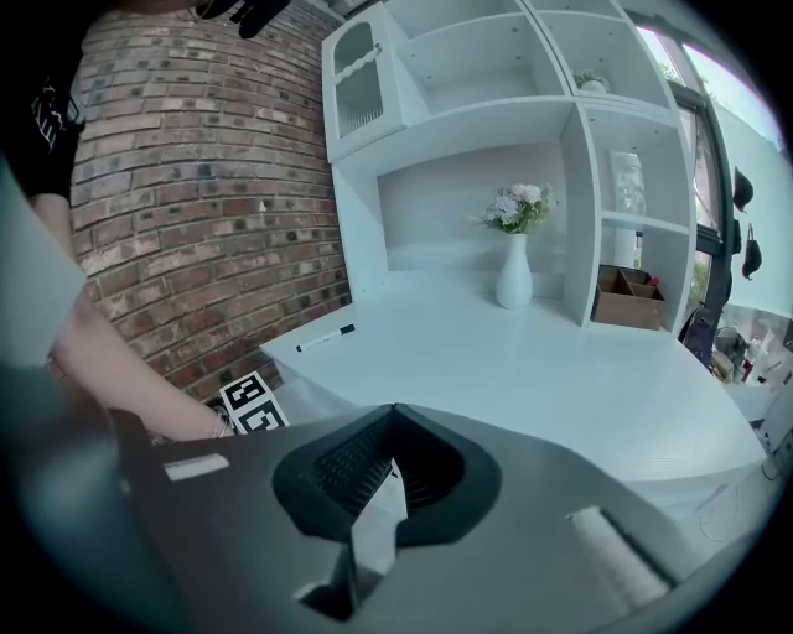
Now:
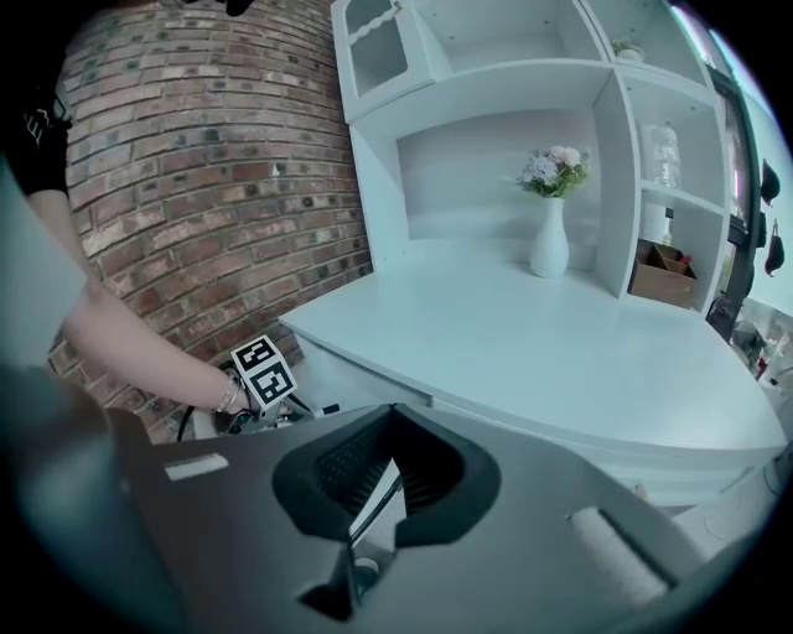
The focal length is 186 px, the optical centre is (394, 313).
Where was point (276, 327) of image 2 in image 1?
[259, 354]
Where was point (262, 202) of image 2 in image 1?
[248, 236]
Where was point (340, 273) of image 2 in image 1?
[321, 302]
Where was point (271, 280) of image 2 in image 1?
[256, 309]
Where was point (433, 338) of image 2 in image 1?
[389, 372]
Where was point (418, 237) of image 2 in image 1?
[397, 268]
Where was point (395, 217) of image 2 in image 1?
[375, 250]
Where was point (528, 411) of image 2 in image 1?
hidden
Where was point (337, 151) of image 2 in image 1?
[321, 187]
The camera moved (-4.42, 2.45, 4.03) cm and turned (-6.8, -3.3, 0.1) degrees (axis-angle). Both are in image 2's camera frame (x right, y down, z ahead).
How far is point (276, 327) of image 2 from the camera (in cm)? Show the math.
In image 1: (259, 354)
Lens distortion: too large to triangulate
Depth by eye ≈ 51.9 cm
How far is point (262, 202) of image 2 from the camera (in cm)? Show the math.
In image 1: (248, 236)
Lens distortion: too large to triangulate
Depth by eye ≈ 40.9 cm
